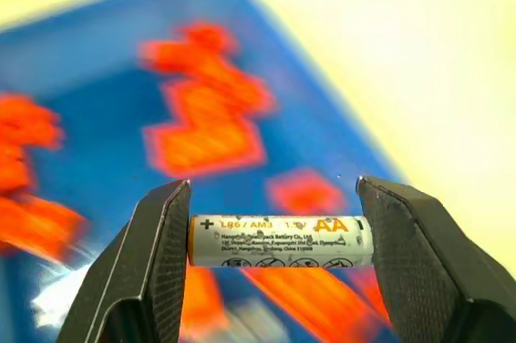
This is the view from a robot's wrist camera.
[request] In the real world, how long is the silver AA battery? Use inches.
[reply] approx. 2 inches
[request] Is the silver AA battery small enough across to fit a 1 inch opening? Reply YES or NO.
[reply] YES
